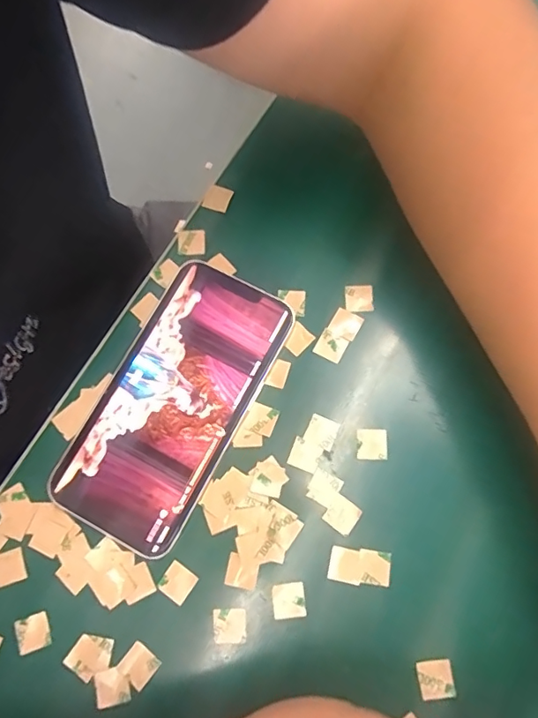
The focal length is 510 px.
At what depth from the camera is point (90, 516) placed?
24.7 centimetres

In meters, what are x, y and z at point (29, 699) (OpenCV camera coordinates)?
(-0.112, 0.159, 0.236)

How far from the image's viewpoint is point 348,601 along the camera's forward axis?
241mm

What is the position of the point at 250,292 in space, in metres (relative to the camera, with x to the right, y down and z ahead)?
(-0.010, -0.036, 0.273)

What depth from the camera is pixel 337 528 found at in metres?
0.249

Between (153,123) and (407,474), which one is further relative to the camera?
(153,123)

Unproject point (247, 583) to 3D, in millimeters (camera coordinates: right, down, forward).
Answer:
(-10, 108, 243)

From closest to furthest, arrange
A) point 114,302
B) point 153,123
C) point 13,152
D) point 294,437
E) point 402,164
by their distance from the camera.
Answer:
1. point 13,152
2. point 402,164
3. point 294,437
4. point 114,302
5. point 153,123

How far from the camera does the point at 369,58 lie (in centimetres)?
19.6

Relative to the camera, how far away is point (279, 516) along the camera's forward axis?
25.1 cm

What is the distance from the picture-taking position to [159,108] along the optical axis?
0.473 m

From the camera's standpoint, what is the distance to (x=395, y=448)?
10.14 inches

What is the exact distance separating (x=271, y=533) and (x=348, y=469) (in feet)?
0.164

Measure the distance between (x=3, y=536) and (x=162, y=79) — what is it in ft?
1.311

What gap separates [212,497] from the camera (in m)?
0.253

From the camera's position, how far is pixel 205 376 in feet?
0.862

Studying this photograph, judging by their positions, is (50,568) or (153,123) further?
(153,123)

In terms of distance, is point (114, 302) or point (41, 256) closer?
point (41, 256)

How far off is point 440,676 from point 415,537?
6.0 cm

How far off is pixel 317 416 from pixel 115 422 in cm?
10.4

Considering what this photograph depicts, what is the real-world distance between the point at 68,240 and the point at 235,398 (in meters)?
0.123

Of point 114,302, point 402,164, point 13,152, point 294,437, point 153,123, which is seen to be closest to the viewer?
point 13,152
